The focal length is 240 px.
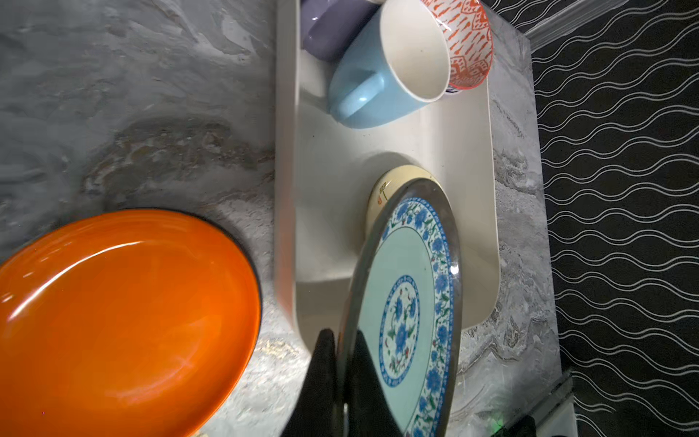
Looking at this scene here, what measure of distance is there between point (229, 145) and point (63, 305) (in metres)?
0.15

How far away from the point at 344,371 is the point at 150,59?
0.813ft

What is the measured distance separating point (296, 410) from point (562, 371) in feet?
2.41

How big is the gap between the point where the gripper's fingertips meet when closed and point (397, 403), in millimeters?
72

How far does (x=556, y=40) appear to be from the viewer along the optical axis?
1.922 ft

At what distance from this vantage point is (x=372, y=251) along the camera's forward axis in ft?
0.28

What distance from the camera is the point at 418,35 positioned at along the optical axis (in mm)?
222

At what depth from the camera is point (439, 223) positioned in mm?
167

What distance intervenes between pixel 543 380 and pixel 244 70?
69.8 cm

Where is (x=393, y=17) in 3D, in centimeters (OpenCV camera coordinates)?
(4.1, -14.6, 20.4)

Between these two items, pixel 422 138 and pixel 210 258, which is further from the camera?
pixel 422 138

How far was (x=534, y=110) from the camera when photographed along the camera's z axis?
564 mm

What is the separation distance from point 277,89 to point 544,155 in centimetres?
66.9

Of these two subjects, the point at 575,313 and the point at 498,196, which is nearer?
the point at 498,196

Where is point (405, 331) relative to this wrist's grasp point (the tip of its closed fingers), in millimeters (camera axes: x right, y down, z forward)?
(36, 17, 47)

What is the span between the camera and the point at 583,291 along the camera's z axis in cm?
53.3

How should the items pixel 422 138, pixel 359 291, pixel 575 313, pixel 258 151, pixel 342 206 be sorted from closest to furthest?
1. pixel 359 291
2. pixel 258 151
3. pixel 342 206
4. pixel 422 138
5. pixel 575 313

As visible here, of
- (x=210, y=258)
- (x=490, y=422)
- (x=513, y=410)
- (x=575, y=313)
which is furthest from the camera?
(x=575, y=313)

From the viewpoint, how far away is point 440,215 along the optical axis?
0.16 meters

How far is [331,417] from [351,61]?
0.23 metres

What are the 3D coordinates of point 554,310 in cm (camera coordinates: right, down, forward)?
(45.5, 21.4, 52.9)

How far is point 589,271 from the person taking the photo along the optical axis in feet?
1.72

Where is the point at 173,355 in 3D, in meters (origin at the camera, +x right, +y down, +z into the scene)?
(-0.127, 0.105, 0.182)

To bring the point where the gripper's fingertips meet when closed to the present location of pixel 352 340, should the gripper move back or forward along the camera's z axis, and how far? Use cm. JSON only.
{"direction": "back", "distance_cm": 1.9}

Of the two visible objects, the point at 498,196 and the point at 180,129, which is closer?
the point at 180,129

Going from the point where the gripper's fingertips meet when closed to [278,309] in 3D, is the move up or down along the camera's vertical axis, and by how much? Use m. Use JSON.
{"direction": "down", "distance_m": 0.041}

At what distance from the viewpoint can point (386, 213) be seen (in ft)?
0.34
